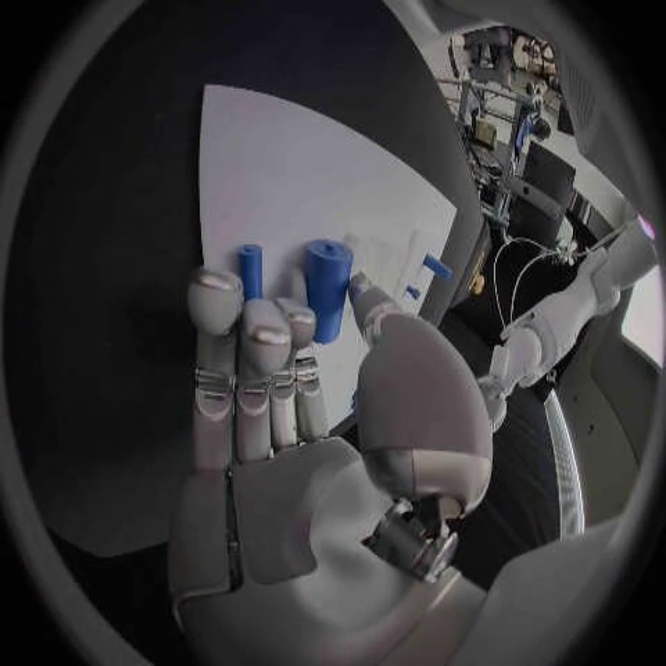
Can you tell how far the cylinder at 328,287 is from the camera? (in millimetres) 124 millimetres
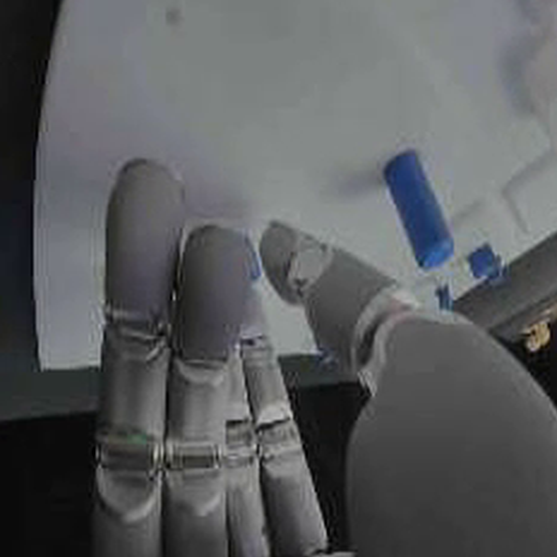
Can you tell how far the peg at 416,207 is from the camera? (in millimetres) 116 millimetres
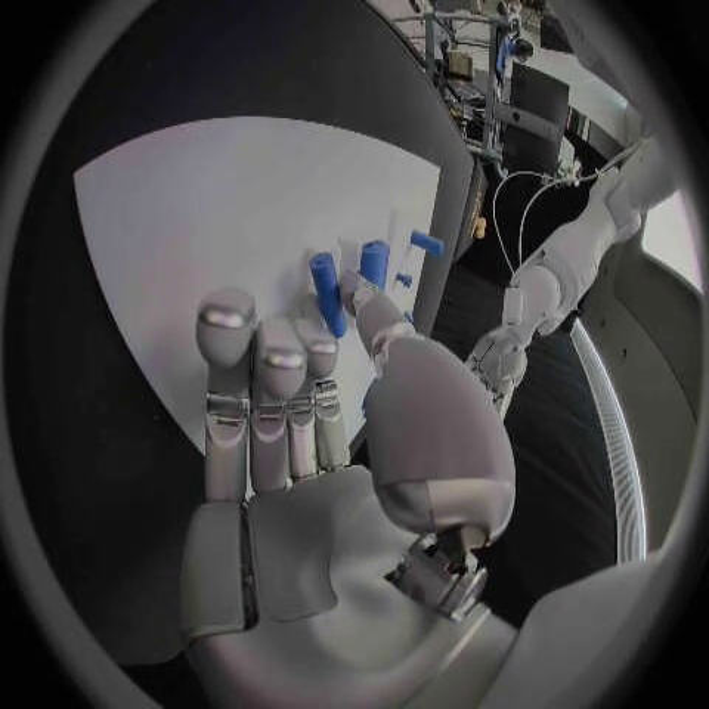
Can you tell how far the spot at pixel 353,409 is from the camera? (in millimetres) 332 millimetres
